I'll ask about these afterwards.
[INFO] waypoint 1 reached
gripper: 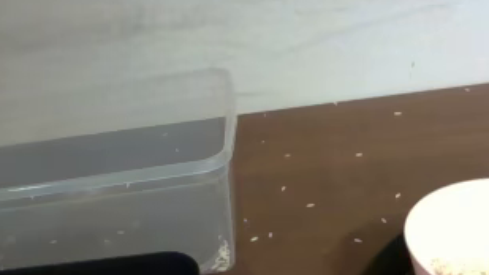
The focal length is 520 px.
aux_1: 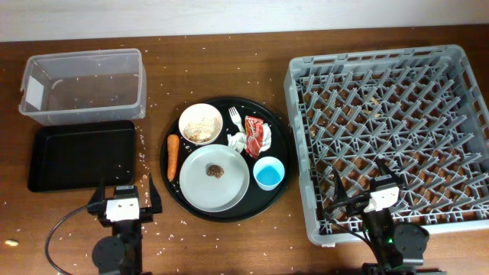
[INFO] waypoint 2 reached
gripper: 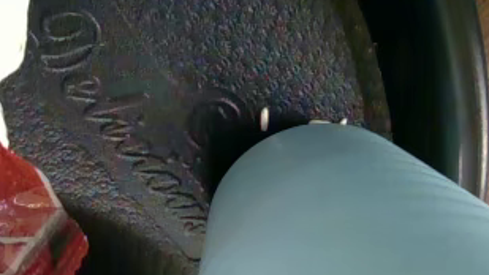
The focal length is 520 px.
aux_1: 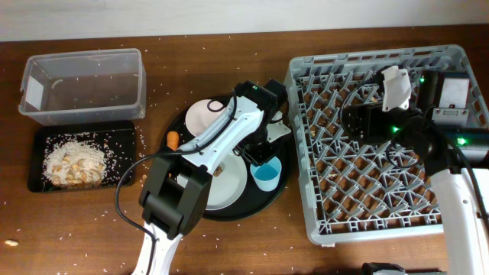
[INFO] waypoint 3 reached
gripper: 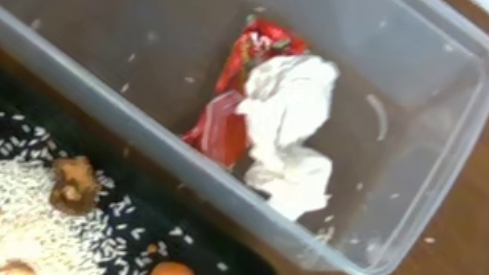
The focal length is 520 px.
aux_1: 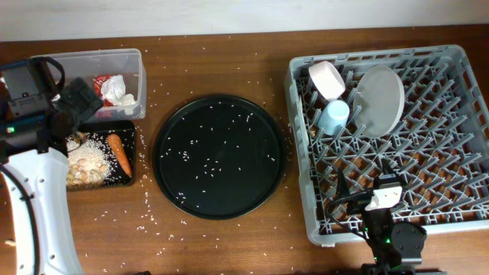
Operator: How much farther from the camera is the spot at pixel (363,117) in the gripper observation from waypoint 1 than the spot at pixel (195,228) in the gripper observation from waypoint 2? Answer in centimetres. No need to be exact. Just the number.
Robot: 42
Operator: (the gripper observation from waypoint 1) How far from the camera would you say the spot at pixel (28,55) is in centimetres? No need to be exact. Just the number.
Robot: 61
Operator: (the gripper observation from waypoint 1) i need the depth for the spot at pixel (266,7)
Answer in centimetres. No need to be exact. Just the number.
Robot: 58
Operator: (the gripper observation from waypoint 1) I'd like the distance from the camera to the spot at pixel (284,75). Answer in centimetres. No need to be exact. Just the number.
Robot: 61
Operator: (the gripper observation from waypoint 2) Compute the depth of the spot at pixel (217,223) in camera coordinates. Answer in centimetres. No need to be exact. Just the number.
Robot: 11
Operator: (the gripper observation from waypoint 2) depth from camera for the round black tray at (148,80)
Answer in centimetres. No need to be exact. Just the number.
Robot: 12
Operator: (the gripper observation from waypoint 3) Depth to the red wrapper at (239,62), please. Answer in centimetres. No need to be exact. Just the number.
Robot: 41
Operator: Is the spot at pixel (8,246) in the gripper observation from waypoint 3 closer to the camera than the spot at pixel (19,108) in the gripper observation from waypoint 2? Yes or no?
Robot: No.
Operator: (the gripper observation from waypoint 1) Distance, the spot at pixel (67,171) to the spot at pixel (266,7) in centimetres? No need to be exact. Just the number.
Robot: 28
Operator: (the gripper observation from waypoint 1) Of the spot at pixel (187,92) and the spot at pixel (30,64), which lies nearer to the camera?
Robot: spot at pixel (187,92)
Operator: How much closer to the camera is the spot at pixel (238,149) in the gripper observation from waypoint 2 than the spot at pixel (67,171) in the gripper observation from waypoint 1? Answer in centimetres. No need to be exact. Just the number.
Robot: 37
